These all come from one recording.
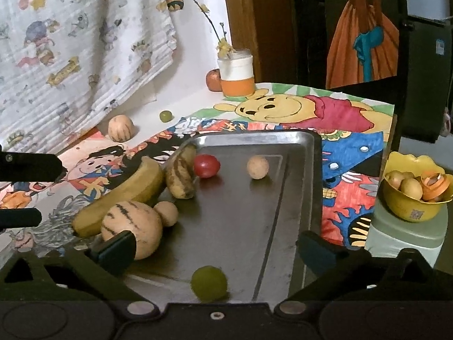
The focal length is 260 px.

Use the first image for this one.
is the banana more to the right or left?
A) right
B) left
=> B)
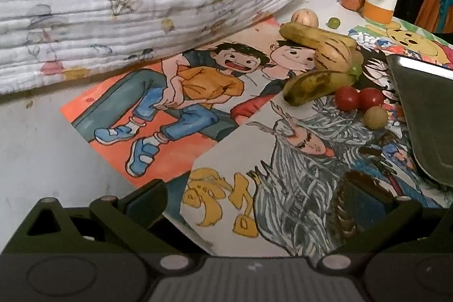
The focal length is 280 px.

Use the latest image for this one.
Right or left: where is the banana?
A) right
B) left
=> A)
